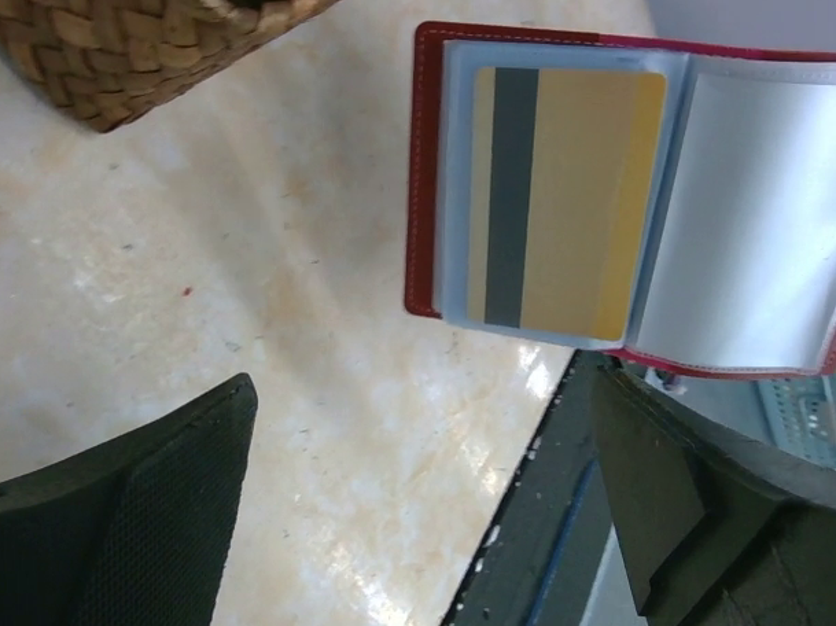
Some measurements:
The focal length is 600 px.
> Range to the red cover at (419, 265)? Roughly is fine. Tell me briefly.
From the viewpoint of this photo, the red cover at (419, 265) is 21cm away.
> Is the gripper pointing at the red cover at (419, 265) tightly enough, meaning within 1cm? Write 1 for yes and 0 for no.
0
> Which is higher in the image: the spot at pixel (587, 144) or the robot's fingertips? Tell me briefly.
In the image, the spot at pixel (587, 144) appears higher than the robot's fingertips.
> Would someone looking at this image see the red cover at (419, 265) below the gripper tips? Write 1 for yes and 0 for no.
0.
